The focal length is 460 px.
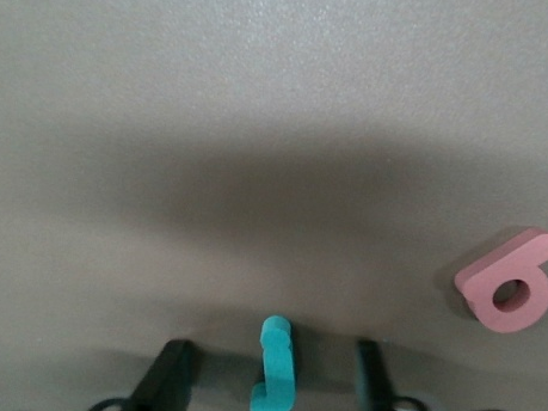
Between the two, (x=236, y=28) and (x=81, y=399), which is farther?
(x=81, y=399)

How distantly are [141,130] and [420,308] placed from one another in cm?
10.3

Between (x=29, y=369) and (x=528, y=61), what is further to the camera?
(x=29, y=369)

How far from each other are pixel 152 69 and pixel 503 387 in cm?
15.2

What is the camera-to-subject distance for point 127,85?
0.440ft

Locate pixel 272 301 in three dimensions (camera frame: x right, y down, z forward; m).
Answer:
(0.000, 0.030, 0.149)

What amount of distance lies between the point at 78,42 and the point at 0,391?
0.117 m

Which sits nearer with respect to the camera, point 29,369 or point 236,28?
point 236,28

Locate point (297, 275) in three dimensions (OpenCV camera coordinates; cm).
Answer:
(0.8, 2.2, 14.7)

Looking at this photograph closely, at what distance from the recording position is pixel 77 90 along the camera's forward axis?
13.5 centimetres

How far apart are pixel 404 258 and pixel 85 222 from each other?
0.099 m

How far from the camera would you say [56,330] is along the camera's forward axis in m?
0.154

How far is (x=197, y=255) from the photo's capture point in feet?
0.479

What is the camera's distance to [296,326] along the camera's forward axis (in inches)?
5.95

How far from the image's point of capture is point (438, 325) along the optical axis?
0.149m

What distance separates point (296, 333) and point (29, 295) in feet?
0.282

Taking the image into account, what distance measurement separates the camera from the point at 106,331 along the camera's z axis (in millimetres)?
154

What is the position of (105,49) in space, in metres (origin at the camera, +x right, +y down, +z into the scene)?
(-0.047, -0.044, 0.132)

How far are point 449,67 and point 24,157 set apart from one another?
127 mm

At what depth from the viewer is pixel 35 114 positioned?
0.137m

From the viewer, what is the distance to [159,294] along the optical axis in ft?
0.491
